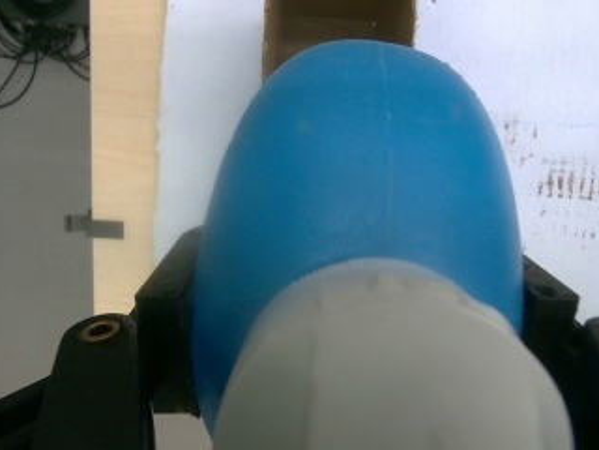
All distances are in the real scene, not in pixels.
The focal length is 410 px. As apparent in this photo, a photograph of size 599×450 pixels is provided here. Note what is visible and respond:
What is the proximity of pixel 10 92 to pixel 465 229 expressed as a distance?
1340 mm

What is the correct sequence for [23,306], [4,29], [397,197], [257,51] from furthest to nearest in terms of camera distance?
[23,306] > [4,29] > [257,51] > [397,197]

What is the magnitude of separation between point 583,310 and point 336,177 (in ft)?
1.688

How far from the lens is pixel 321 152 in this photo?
8.1 centimetres

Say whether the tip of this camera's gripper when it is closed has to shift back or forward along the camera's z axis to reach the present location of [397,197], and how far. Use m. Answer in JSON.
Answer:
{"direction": "back", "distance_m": 0.036}

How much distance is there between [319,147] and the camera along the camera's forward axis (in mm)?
81

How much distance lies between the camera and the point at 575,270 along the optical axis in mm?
460

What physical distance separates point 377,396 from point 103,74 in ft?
1.625

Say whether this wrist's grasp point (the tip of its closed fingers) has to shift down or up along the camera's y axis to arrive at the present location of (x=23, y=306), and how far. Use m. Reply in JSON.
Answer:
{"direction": "down", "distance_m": 0.233}

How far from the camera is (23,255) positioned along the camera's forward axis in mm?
1157

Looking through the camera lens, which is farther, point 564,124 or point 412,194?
point 564,124

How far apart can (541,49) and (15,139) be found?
124.1cm

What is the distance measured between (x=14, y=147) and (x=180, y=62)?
94.4cm

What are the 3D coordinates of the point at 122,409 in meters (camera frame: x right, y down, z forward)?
(-0.027, 0.028, 0.062)

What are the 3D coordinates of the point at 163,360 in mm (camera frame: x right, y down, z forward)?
(-29, 30, 88)

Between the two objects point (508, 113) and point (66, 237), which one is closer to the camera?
point (508, 113)

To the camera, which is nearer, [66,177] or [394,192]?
[394,192]

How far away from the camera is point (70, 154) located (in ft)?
3.621

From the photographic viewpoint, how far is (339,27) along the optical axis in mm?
415

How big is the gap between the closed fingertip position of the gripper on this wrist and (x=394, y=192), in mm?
39

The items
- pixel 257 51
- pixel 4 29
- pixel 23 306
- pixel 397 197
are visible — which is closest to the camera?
pixel 397 197

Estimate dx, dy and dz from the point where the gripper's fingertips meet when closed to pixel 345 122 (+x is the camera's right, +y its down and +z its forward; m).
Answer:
(0.001, -0.028, -0.031)

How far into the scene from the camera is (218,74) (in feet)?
1.434

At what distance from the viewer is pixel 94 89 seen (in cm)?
45.3

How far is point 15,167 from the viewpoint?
44.06 inches

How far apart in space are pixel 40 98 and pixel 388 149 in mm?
1274

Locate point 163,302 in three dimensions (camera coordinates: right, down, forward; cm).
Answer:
(-2.9, 1.6, 8.5)
